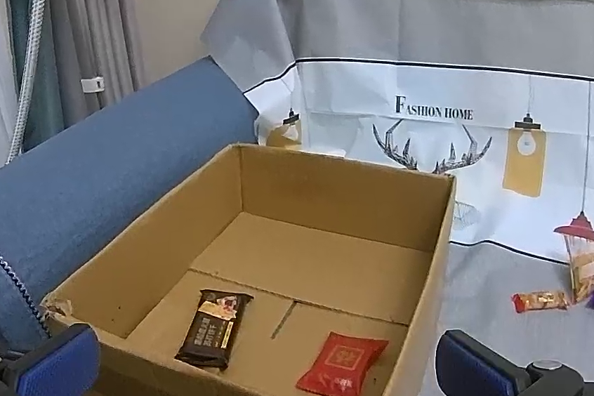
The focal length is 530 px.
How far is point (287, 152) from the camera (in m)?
0.620
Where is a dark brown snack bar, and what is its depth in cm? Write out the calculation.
Location: (215, 328)
Edge pixels: (191, 320), (236, 336)
Apparent size = √((236 - 191)² + (336 - 320)²) = 48 px
Real size ≈ 4.6 cm
Distance from the camera = focal length × real size / apparent size = 530 × 4.6 / 48 = 50.8 cm
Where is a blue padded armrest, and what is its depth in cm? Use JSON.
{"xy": [77, 216], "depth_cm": 50.7}
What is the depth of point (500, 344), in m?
0.489
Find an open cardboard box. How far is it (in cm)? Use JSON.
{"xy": [427, 286], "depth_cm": 38.9}
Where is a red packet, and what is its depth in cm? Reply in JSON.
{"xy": [341, 364], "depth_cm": 43.6}
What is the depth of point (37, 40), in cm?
86.0
